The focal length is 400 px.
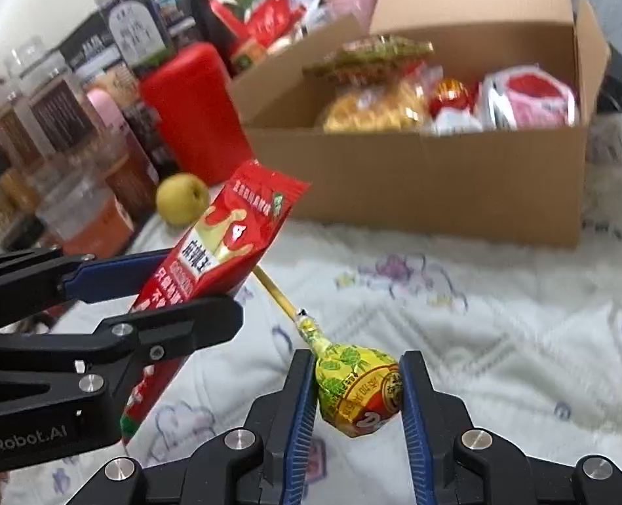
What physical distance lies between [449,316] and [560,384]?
68 mm

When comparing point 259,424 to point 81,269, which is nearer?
point 259,424

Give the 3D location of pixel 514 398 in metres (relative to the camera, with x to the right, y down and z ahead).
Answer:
(0.094, 0.070, 0.164)

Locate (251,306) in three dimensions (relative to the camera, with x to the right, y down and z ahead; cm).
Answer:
(-4.3, 3.8, 28.3)

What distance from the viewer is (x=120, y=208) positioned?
387mm

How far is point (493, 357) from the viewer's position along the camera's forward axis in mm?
178

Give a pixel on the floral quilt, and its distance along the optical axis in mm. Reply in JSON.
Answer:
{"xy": [596, 365], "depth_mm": 154}

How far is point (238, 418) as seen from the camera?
8.66 inches

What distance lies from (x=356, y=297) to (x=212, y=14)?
1.430ft

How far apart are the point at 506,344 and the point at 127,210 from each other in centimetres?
39.0

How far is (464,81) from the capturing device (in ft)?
1.28

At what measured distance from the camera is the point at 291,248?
311 millimetres

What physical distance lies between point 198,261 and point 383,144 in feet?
0.42

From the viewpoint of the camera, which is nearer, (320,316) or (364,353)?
(364,353)

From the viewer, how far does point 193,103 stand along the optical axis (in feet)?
1.29

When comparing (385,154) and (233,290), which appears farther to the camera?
(385,154)

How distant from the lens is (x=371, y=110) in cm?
29.6

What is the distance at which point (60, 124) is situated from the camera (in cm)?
34.5

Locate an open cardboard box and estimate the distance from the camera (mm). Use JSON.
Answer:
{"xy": [432, 194], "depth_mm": 236}

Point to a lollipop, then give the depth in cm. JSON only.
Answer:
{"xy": [360, 388], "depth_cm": 10.1}
